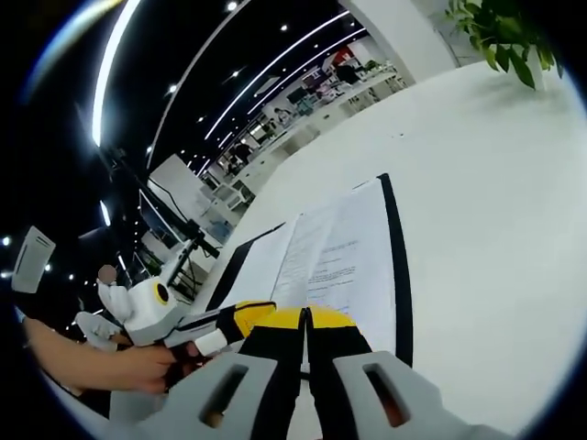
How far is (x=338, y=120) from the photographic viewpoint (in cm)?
203.5

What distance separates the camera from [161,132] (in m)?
3.01

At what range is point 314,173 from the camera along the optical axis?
0.59 m

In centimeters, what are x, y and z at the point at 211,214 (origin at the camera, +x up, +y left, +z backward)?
(22.7, 198.4, -395.8)

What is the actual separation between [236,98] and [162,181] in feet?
9.57

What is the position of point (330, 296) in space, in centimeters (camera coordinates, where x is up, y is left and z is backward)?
(-8.3, -3.4, -21.1)

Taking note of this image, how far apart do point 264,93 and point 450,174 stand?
262.73 inches

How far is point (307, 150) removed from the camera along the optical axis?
913 mm

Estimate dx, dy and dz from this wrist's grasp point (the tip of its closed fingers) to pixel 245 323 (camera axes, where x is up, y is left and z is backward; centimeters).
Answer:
(-4.0, 6.2, -5.0)

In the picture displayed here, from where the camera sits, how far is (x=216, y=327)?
0.533 feet

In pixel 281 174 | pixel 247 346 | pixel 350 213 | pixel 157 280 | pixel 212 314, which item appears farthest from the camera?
pixel 281 174

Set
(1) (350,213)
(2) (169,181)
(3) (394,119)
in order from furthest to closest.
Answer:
(2) (169,181)
(3) (394,119)
(1) (350,213)

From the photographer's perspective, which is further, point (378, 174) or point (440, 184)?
point (378, 174)

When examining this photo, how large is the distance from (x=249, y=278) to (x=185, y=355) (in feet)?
0.83

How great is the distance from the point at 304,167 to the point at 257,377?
2.424 ft

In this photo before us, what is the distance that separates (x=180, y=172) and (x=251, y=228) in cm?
456.9

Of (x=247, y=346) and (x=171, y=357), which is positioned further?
(x=171, y=357)

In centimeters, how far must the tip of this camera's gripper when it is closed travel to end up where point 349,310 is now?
7.5

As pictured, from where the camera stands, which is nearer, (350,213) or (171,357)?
(171,357)

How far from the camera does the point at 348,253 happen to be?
244 millimetres

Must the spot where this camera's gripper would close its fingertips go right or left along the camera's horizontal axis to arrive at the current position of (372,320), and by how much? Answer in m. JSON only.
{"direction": "right", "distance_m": 0.061}

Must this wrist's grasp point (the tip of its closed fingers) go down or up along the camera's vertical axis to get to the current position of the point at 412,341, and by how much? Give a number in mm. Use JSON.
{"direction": "down", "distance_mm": 37}

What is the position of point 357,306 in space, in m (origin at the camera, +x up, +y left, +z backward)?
(-0.083, -0.056, -0.176)

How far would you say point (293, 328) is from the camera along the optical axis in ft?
0.26

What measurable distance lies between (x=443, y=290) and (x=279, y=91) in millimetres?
6803

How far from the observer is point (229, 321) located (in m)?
0.17

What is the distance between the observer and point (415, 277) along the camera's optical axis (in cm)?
16.4
